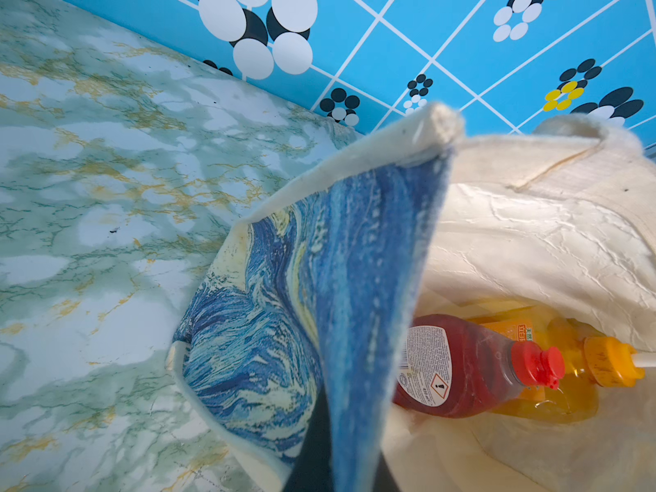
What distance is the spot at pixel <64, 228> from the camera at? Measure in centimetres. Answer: about 25.2 centimetres
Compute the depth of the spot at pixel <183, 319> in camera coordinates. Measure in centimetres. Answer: about 27.2 centimetres
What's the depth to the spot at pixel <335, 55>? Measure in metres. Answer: about 0.380 metres
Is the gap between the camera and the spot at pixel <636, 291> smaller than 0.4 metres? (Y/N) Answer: Y
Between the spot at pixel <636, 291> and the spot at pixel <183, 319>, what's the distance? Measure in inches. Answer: about 14.9 inches
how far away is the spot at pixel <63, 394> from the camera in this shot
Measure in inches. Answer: about 8.8 inches
